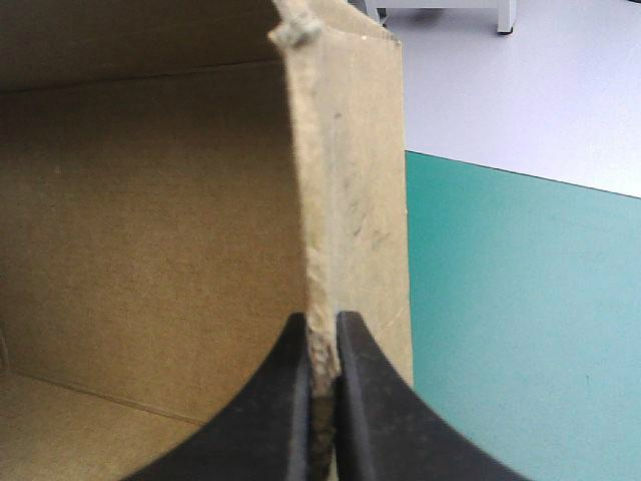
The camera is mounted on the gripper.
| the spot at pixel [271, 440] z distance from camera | 68 mm |
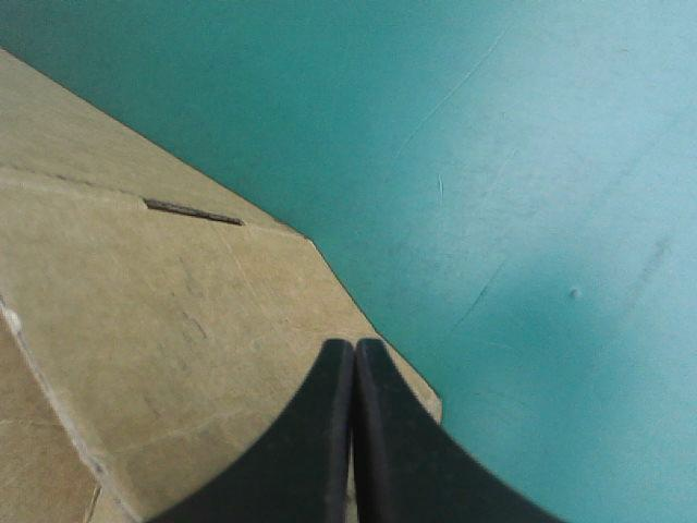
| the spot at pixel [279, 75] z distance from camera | 288 mm |
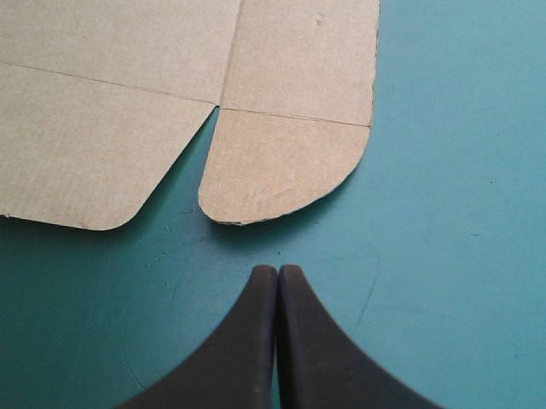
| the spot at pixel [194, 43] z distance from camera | 274 mm |
